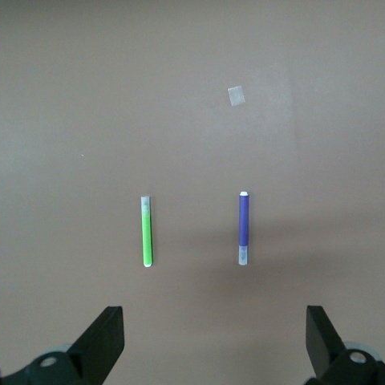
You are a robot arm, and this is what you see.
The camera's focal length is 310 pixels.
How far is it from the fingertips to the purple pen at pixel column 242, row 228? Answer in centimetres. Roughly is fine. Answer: Roughly 39 centimetres.
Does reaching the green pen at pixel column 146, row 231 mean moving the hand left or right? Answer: I'd say left.
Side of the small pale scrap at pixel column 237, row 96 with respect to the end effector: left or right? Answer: The small pale scrap at pixel column 237, row 96? right.
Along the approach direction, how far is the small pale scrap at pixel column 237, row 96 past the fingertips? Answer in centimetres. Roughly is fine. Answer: The small pale scrap at pixel column 237, row 96 is 38 centimetres ahead.
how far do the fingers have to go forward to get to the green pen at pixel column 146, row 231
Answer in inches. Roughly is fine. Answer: Approx. 16 inches.
